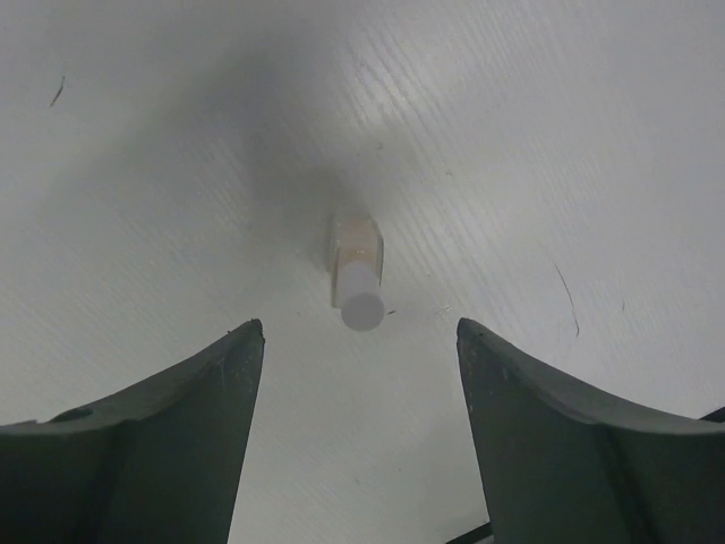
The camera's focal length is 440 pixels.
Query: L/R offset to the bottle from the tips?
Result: 0.002m to the left
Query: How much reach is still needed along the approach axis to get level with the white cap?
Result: 0.019m
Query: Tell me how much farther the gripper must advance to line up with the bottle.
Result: 0.048m
